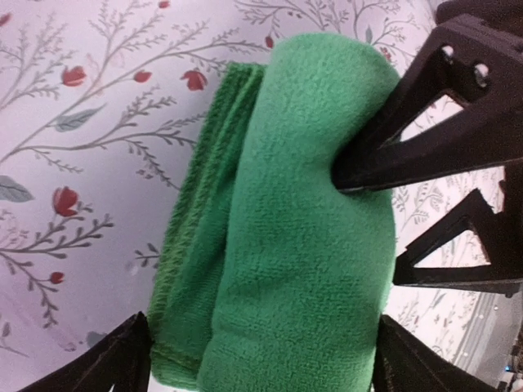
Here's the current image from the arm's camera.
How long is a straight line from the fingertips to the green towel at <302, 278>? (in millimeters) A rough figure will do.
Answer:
31
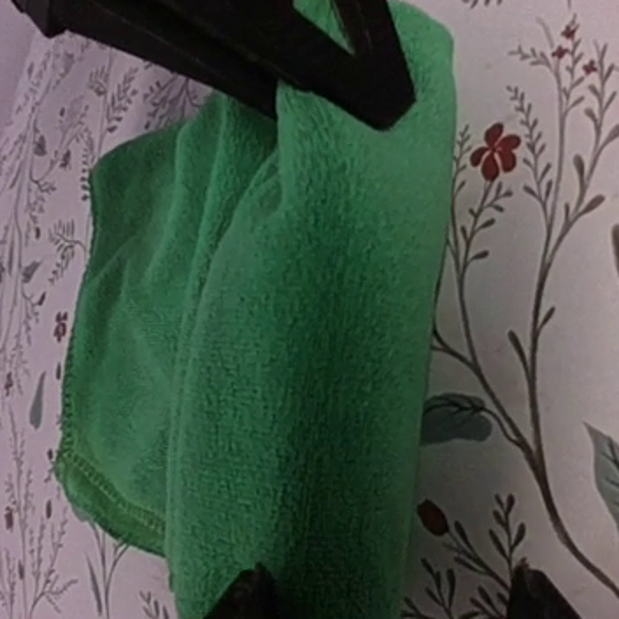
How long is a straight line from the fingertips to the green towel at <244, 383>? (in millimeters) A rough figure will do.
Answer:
46
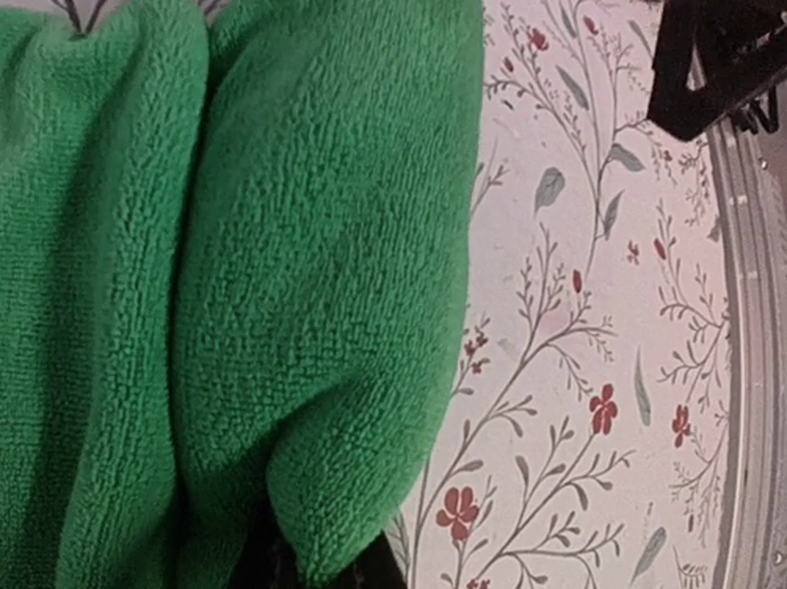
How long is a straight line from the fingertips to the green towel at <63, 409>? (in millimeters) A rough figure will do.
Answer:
52
